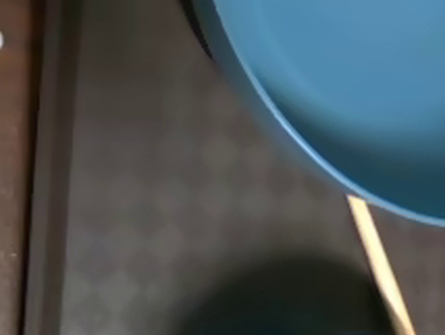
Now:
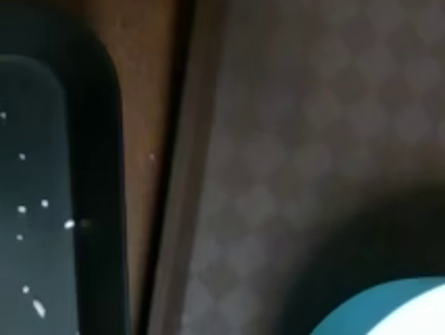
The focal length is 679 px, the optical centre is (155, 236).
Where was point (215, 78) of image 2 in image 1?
[67, 176]
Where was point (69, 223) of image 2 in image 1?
out of view
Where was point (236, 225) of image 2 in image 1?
[99, 312]
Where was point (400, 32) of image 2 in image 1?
[237, 120]
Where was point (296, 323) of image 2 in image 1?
out of view
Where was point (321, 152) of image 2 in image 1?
[174, 236]
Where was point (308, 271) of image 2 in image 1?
out of view
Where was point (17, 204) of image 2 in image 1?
out of view
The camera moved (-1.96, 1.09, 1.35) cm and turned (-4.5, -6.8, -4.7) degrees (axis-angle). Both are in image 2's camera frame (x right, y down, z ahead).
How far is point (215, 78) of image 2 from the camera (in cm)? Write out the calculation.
Same point in image 1: (67, 176)
Lens distortion: small
Corrected for the turn = (67, 176) rotated by (4.5, 6.8, 4.7) degrees = (155, 119)
Shift in x = 155 - 215 = -60 px
Pixels from centre = 155 - 155 = 0 px
Depth = (focal length * move right - pixels from centre * move ahead) / shift = (679 * (-1.96) - 0 * 1.35) / (-60) = (-1330.84 - 0) / (-60) = -1330.84 / (-60) = 22.2 cm
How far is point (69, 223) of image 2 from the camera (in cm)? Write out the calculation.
Same point in image 1: out of view, so can't triangulate
Estimated depth: about 21.5 cm
